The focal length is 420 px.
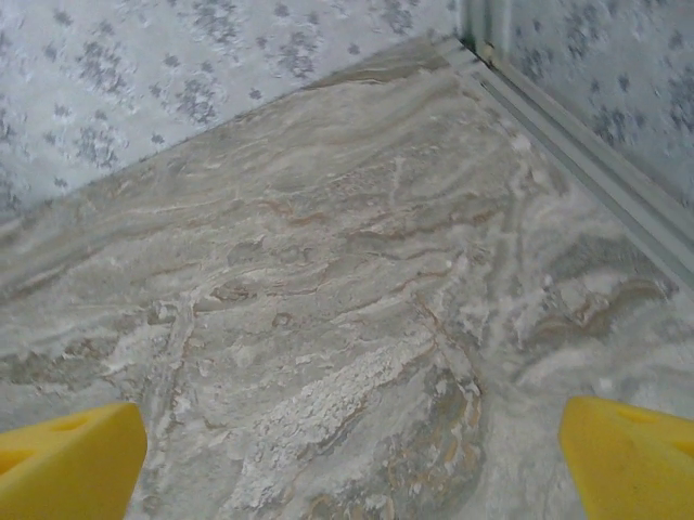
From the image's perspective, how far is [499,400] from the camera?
238mm

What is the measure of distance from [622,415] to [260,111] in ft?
1.472

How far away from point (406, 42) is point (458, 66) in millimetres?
74

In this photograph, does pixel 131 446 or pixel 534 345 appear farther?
pixel 534 345

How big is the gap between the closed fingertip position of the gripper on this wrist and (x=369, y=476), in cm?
16.3

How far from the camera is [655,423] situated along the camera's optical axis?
76 mm

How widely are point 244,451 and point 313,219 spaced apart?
0.591ft

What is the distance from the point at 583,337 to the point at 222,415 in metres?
0.228

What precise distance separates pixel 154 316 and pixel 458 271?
0.777 feet

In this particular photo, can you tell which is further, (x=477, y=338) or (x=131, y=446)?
(x=477, y=338)

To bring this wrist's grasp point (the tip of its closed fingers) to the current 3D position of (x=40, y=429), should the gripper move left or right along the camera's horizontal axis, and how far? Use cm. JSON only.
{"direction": "left", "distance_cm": 5.8}

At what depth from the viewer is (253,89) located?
44.7 cm

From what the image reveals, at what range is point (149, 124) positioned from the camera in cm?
43.8

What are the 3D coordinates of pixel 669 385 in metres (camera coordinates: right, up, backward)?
(0.169, -0.066, -0.220)

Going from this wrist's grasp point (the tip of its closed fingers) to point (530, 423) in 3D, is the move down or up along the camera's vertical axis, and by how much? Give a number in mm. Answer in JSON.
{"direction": "down", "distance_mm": 53}

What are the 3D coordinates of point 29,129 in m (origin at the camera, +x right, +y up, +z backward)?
(-0.308, 0.127, -0.405)

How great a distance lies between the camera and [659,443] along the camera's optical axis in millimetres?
68

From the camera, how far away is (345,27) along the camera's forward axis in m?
0.433

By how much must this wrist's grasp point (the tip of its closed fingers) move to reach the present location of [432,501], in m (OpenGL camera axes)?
(0.042, -0.090, -0.125)

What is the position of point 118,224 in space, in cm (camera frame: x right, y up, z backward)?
(-22.5, 3.5, -41.2)

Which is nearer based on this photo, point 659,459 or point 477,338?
point 659,459

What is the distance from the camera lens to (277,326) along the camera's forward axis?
0.302m

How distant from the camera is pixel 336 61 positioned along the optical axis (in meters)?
0.456

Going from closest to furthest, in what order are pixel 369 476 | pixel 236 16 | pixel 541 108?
pixel 369 476
pixel 541 108
pixel 236 16

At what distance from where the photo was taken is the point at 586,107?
0.370 metres

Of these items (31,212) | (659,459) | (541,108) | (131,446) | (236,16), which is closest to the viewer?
(659,459)

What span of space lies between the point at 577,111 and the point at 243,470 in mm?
389
